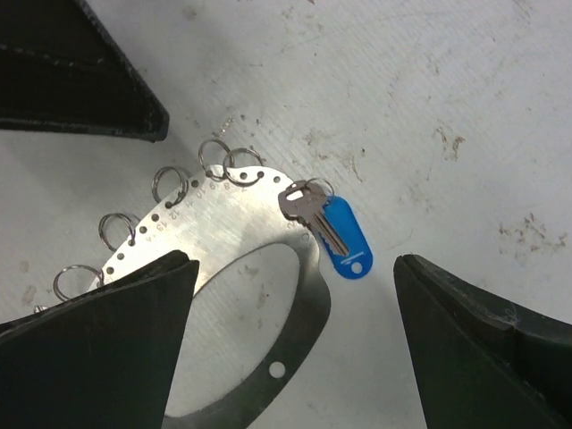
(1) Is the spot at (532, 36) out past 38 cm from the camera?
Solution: nope
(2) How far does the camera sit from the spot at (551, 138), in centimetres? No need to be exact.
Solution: ~22 cm
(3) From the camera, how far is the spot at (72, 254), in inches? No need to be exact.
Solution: ~9 in
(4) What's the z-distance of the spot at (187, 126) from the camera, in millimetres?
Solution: ~230 mm
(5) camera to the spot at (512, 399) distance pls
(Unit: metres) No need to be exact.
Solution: ~0.07 m
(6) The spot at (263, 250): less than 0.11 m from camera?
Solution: nope
